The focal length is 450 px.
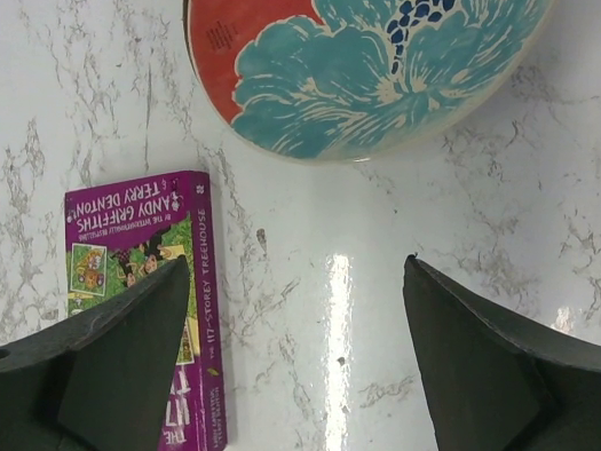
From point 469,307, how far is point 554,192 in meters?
0.164

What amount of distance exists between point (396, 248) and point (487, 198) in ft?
0.192

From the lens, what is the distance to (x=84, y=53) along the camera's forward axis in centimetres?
39.2

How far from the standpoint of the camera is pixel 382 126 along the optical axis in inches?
8.62

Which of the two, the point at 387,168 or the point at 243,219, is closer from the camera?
the point at 387,168

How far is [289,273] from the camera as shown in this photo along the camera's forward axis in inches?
11.84

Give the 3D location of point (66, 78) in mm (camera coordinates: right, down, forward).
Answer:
(-214, -135, 403)

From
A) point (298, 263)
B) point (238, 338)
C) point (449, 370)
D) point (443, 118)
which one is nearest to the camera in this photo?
point (449, 370)

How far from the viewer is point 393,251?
0.882 feet

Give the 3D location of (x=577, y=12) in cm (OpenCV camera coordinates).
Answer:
(14.3, -11.0, 22.4)

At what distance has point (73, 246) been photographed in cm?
35.8

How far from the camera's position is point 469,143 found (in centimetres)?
24.9

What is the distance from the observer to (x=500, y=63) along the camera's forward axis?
0.187 meters

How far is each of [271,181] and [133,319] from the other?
212 millimetres

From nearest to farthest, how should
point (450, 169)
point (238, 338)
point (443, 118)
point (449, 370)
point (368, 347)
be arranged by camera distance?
point (449, 370) → point (443, 118) → point (450, 169) → point (368, 347) → point (238, 338)

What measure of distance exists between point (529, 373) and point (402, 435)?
0.736 ft

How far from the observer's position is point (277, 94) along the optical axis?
10.20 inches

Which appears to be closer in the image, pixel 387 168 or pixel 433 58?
pixel 433 58

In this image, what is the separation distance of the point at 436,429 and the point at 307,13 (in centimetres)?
22.8

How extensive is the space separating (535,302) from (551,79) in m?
0.118

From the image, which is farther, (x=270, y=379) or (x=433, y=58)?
(x=270, y=379)

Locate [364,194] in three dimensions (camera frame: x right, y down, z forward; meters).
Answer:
(0.040, -0.020, 0.277)

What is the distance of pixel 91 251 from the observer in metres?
0.349
